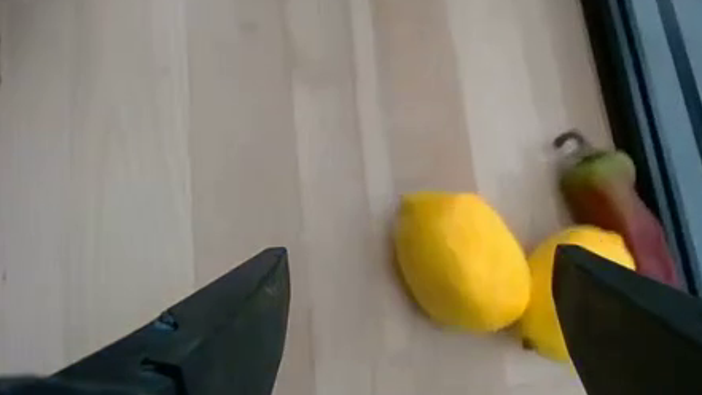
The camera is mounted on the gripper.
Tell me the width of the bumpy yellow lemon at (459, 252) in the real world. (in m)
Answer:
~0.054m
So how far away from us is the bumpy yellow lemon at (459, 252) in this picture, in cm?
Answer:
~21.2cm
